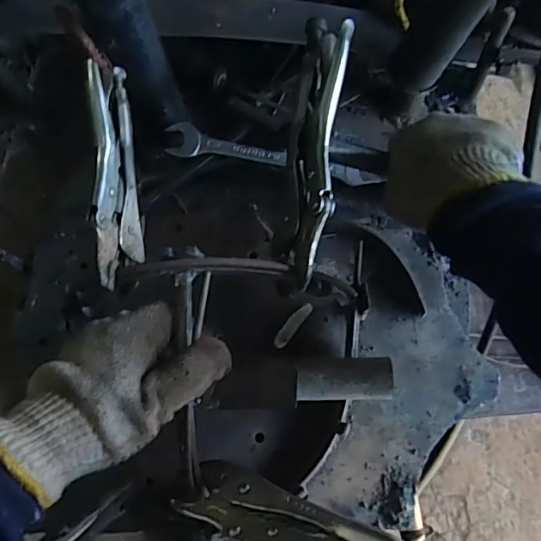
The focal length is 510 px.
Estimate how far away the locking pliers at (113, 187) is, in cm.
37.8
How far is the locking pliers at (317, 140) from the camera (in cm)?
39.0
